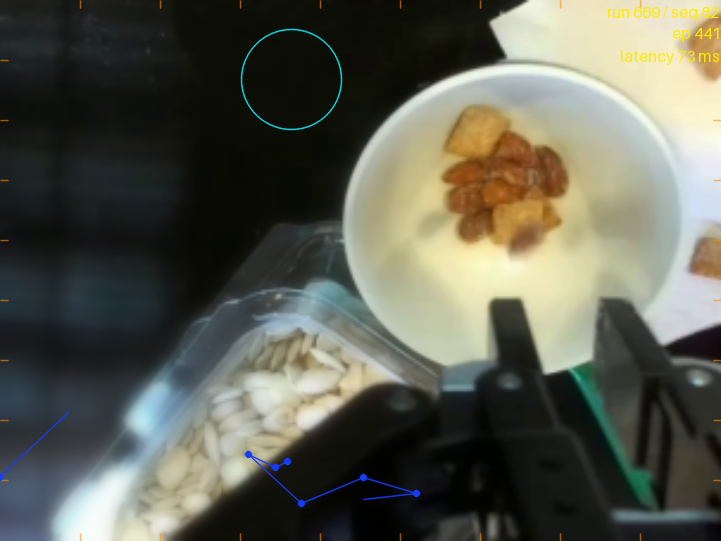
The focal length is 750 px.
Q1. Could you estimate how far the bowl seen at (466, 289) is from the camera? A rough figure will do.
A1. About 301 mm.

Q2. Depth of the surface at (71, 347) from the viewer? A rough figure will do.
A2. About 369 mm.

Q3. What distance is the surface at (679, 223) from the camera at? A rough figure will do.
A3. About 234 mm.

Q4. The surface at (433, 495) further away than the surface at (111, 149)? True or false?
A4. False.

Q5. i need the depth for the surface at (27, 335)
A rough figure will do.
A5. About 369 mm.

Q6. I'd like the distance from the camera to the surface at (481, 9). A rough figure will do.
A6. About 277 mm.

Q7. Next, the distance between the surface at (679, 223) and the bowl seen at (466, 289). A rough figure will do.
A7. About 93 mm.

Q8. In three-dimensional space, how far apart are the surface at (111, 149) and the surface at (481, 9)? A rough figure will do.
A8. About 163 mm.

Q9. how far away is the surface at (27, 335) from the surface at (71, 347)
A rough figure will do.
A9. About 21 mm.

